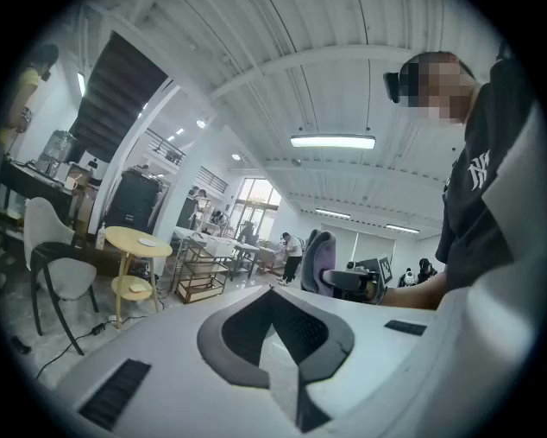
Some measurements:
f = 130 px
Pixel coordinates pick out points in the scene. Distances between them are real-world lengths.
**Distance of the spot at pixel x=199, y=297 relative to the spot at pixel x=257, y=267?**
Around 2188 millimeters.

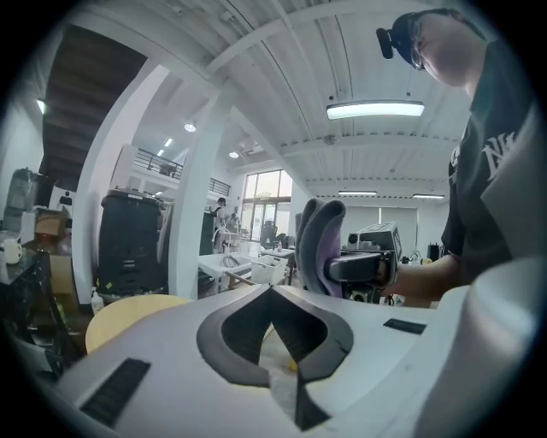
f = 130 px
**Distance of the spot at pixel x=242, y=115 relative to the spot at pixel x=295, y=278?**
Around 3228 millimeters.

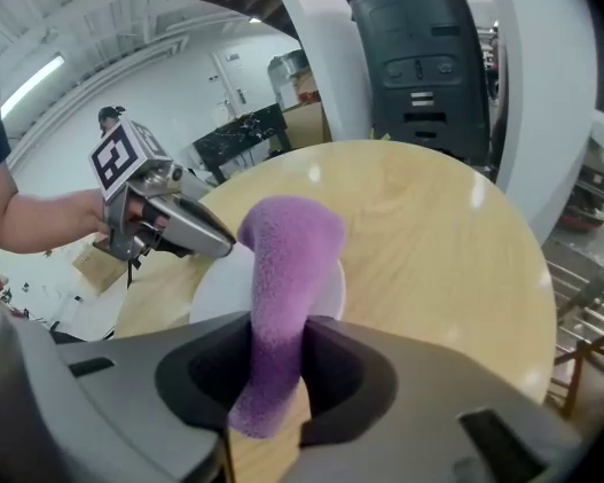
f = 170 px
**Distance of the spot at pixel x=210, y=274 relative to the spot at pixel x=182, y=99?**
Around 3309 millimeters.

